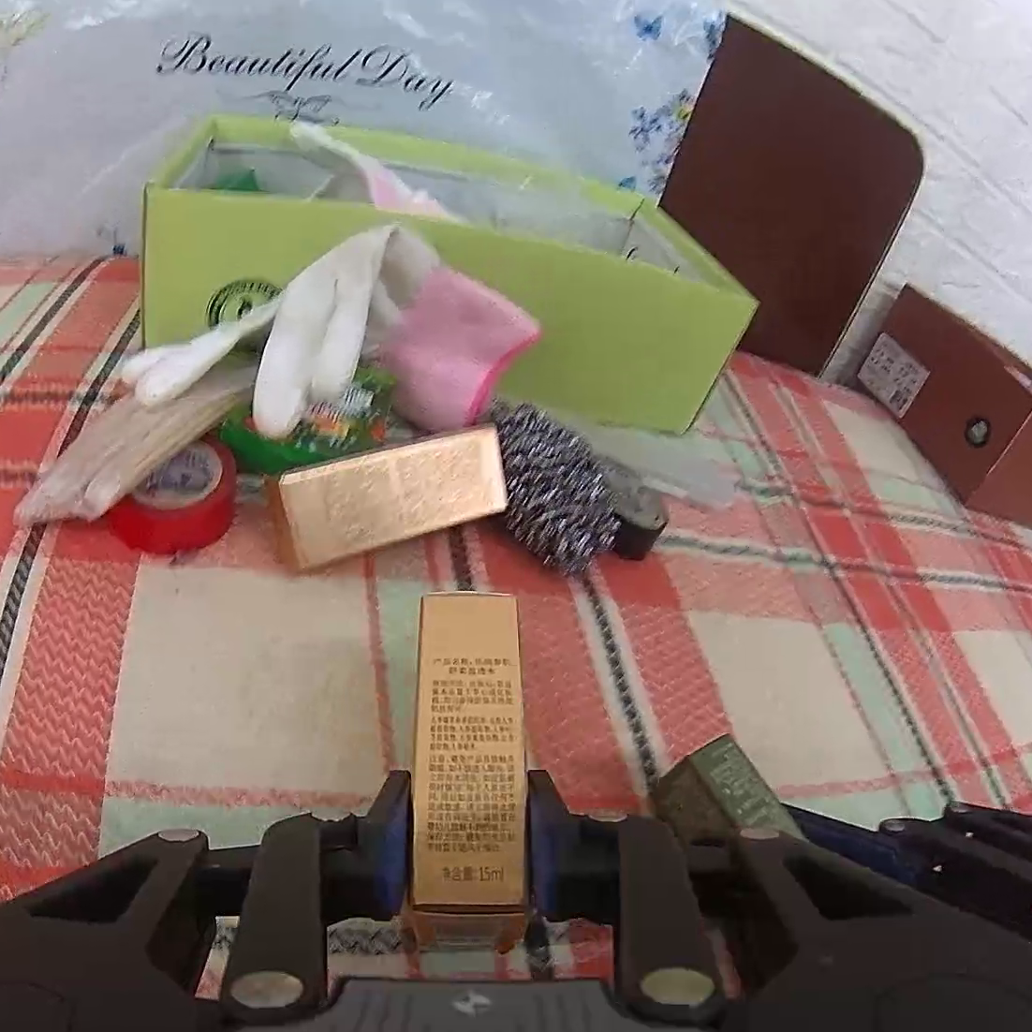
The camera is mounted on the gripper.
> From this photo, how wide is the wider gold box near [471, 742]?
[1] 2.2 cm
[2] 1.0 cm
1
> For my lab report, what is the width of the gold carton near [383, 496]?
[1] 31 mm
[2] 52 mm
1
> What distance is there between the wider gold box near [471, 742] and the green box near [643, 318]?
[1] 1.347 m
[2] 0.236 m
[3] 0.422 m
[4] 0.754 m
2
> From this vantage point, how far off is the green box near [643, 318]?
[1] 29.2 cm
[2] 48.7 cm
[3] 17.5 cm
1
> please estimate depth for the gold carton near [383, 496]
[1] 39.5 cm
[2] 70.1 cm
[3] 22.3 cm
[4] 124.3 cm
3
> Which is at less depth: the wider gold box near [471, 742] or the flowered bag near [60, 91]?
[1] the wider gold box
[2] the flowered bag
1
